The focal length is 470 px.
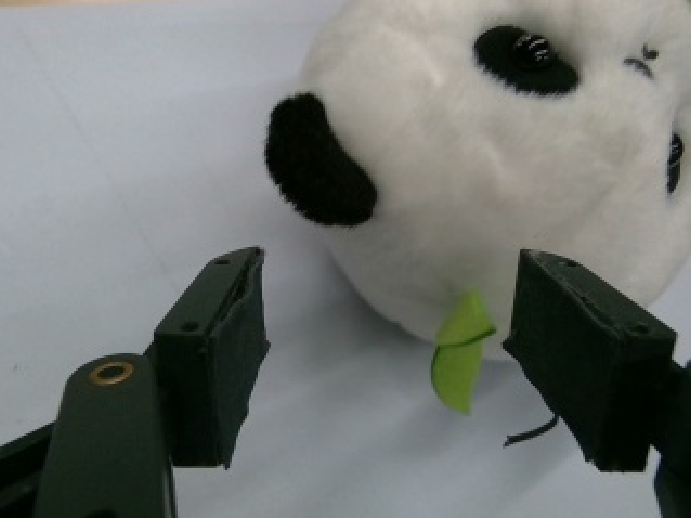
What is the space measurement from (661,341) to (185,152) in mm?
188

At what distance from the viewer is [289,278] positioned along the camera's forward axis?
183 mm

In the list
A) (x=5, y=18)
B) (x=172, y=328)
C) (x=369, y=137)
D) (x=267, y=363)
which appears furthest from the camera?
(x=5, y=18)

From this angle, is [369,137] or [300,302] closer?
[369,137]

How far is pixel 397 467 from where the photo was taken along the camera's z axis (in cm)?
15.5

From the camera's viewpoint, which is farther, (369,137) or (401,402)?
(401,402)

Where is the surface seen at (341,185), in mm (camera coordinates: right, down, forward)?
(-1, -19, 124)

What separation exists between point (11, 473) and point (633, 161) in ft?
0.49

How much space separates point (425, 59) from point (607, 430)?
0.326ft

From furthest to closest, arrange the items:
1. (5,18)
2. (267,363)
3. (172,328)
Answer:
(5,18) > (267,363) > (172,328)

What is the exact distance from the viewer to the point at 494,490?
15.8 centimetres

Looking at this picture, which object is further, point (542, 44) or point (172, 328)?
point (542, 44)

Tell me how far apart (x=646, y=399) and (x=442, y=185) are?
0.242 feet

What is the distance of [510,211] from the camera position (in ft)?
0.42

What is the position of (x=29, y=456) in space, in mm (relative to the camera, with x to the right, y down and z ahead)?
(-43, 27, 63)

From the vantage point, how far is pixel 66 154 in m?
0.19

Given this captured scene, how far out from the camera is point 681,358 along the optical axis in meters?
0.21

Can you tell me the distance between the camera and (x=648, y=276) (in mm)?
136

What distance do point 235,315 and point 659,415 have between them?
67 millimetres

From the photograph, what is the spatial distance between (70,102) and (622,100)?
0.691 feet

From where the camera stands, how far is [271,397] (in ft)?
0.51

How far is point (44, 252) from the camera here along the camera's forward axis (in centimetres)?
16.3

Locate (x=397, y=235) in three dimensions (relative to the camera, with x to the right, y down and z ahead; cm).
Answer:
(1.5, -0.7, 13.5)
